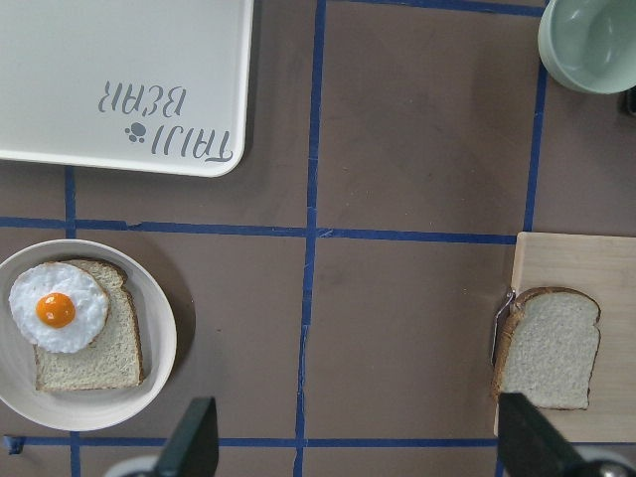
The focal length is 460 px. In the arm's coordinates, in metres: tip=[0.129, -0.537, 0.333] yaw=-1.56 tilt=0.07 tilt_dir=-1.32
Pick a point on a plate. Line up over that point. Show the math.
Plate: pixel (76, 409)
Going straight down, the gripper lands at: (311, 269)
Gap right in the image: about -0.252 m
Gap up in the image: about -0.140 m
Image right, in the arm's axes = (cos(yaw), sin(yaw)) = (cos(-1.56), sin(-1.56)) = (0.011, -1.000)
Image up, in the arm's axes = (-sin(yaw), cos(yaw)) = (1.000, 0.011)
Move = gap right * image right + gap up * image up = -0.252 * (0.011, -1.000) + (-0.140) * (1.000, 0.011) = (-0.143, 0.250) m
Goal = tip + move = (0.129, -0.537) + (-0.143, 0.250) = (-0.014, -0.287) m
Distance to move = sqrt((-0.143)^2 + 0.250^2) = 0.288 m
Lined up before the move (within 0.02 m)? 0.288 >= 0.02, so no
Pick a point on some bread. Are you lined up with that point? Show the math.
Bread: pixel (551, 337)
Going straight down, the gripper lands at: (311, 269)
Gap right in the image: about 0.254 m
Gap up in the image: about -0.078 m
Image right, in the arm's axes = (cos(yaw), sin(yaw)) = (cos(-1.56), sin(-1.56)) = (0.011, -1.000)
Image up, in the arm's axes = (-sin(yaw), cos(yaw)) = (1.000, 0.011)
Move = gap right * image right + gap up * image up = 0.254 * (0.011, -1.000) + (-0.078) * (1.000, 0.011) = (-0.075, -0.255) m
Goal = tip + move = (0.129, -0.537) + (-0.075, -0.255) = (0.054, -0.792) m
Distance to move = sqrt((-0.075)^2 + (-0.255)^2) = 0.266 m
Lined up (within 0.02 m)? 0.266 >= 0.02, so no
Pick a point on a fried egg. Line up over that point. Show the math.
Fried egg: pixel (58, 303)
Going straight down, the gripper lands at: (311, 269)
Gap right in the image: about -0.247 m
Gap up in the image: about -0.020 m
Image right, in the arm's axes = (cos(yaw), sin(yaw)) = (cos(-1.56), sin(-1.56)) = (0.011, -1.000)
Image up, in the arm's axes = (-sin(yaw), cos(yaw)) = (1.000, 0.011)
Move = gap right * image right + gap up * image up = -0.247 * (0.011, -1.000) + (-0.020) * (1.000, 0.011) = (-0.023, 0.247) m
Goal = tip + move = (0.129, -0.537) + (-0.023, 0.247) = (0.106, -0.290) m
Distance to move = sqrt((-0.023)^2 + 0.247^2) = 0.248 m
Lined up before the move (within 0.02 m)? 0.248 >= 0.02, so no
